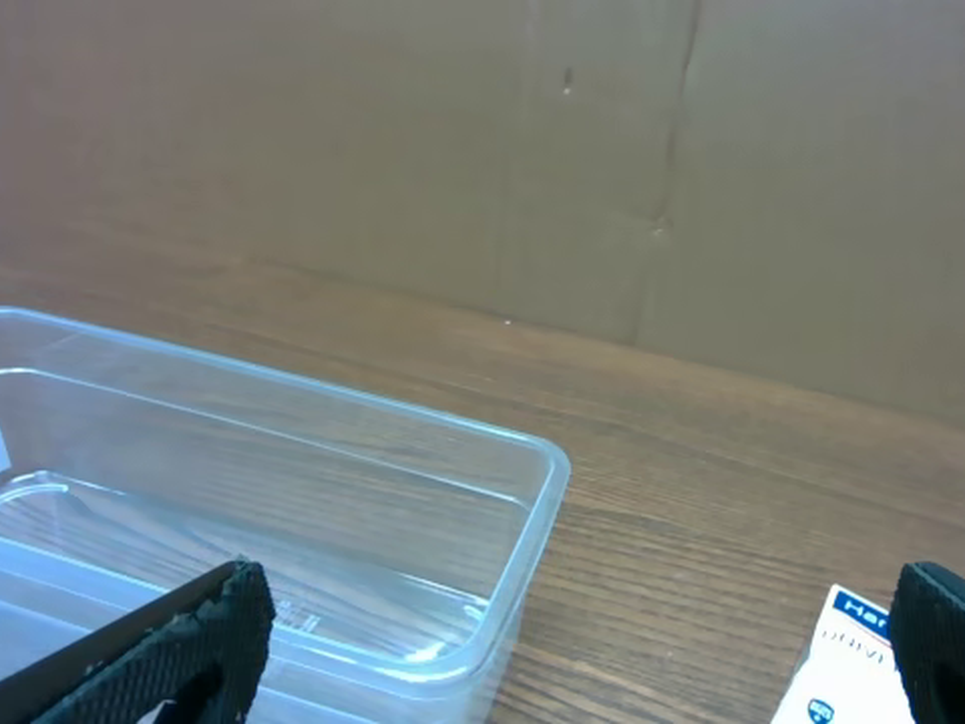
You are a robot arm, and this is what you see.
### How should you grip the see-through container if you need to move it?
Gently by the rim, without squeezing hard

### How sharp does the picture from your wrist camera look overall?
Somewhat soft and slightly blurry

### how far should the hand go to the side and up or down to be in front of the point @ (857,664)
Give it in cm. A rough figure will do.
right: 12 centimetres, down: 16 centimetres

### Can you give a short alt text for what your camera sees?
A clear plastic container and a partly visible white package with a blue label sit on a wooden surface between two dark gripper fingers.

